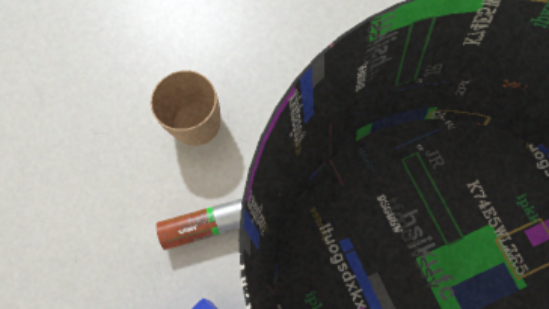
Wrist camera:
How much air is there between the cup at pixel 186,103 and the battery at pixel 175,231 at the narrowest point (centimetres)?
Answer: 5.1
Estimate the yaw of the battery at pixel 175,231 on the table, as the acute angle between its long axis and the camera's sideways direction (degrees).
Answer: 15
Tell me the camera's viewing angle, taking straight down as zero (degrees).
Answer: 20
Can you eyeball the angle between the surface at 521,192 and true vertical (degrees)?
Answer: 90
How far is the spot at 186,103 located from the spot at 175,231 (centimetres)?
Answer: 10.7
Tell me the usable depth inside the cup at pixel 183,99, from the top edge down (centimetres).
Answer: 4.1
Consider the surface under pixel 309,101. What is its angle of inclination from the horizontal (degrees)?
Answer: 90
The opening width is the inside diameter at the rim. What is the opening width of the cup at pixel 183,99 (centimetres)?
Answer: 4.5
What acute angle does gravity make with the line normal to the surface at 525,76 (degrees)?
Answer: 90
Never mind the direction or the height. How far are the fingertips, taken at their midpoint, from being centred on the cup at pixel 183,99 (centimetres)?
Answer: 19.7
